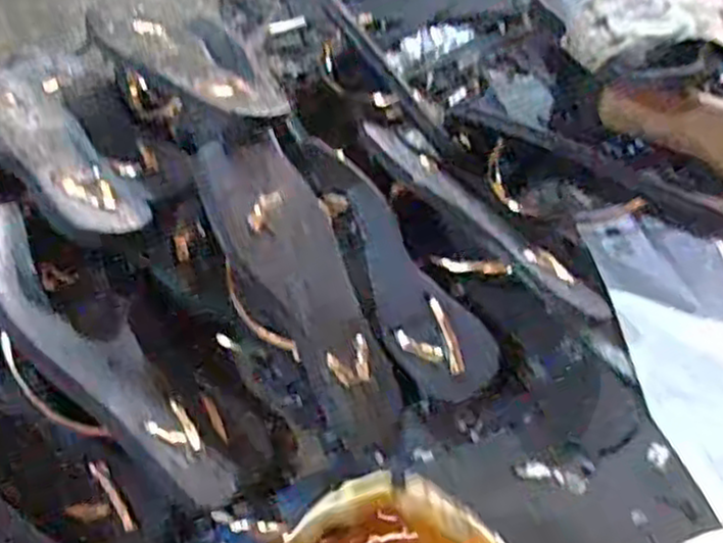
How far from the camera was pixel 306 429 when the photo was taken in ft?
1.912

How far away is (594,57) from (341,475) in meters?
0.437

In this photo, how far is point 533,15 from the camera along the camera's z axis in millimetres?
839

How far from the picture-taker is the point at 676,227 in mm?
683

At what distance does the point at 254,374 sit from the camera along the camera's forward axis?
57.9cm

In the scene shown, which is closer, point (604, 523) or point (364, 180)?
point (604, 523)

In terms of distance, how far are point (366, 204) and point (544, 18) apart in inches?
14.69

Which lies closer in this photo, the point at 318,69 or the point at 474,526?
the point at 474,526

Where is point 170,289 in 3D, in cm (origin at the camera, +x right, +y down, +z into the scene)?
(-14.1, 1.3, 56.2)

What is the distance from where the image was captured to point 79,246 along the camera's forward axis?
0.516 metres

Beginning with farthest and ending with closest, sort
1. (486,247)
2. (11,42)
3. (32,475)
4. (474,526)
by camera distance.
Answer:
(11,42), (486,247), (32,475), (474,526)

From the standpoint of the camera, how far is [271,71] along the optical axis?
777 millimetres

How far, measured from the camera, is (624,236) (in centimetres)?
67.5

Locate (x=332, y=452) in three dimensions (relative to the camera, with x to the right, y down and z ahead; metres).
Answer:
(-0.022, 0.135, 0.584)

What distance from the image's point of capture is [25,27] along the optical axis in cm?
78.1

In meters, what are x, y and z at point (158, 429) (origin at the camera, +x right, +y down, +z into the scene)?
(-0.130, 0.101, 0.493)

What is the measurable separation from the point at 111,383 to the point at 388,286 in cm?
21.5

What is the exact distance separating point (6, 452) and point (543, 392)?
0.378 meters

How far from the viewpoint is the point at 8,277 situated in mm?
474

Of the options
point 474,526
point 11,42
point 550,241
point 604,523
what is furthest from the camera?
point 11,42

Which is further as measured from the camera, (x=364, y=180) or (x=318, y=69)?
(x=318, y=69)

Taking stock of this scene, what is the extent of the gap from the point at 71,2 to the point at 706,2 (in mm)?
700

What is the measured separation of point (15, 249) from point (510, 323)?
35.9cm
